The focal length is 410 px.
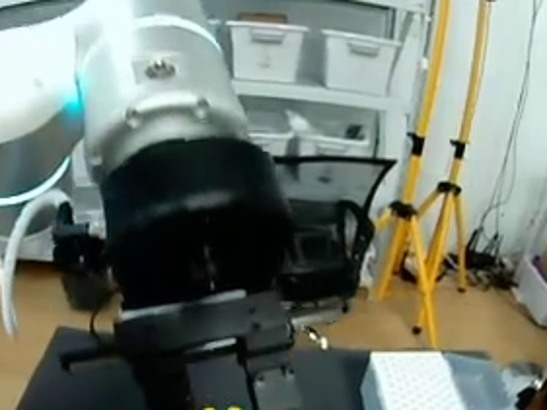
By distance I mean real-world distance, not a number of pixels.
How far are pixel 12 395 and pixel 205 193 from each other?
154.3cm

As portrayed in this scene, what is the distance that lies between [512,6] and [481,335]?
5.776ft

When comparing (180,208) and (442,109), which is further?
(442,109)

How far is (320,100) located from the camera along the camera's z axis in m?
1.546

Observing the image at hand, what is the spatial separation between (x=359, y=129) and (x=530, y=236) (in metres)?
1.502

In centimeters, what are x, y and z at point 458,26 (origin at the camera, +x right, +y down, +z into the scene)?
(97.9, -95.8, 185.8)

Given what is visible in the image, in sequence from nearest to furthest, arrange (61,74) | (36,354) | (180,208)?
1. (180,208)
2. (61,74)
3. (36,354)

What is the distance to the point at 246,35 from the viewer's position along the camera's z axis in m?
1.436

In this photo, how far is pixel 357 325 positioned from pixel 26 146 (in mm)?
1773

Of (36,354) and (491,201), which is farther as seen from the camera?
(491,201)

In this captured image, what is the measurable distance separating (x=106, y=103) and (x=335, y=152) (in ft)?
4.725

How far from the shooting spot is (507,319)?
1916mm

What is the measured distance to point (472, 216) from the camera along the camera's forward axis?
229.3 centimetres

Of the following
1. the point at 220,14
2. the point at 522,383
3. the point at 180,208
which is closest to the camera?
the point at 180,208

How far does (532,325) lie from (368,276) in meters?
1.012

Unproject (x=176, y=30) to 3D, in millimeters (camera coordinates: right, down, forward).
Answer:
(-53, -104, 220)

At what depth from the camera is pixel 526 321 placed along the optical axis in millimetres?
1906

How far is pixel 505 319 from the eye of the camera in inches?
75.36

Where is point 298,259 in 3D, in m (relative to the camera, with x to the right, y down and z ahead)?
(0.083, 0.175, 1.330)

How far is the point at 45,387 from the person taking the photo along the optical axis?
0.432m

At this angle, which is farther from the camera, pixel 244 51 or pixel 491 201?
pixel 491 201

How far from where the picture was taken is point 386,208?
1.825 meters

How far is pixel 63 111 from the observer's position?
0.784ft
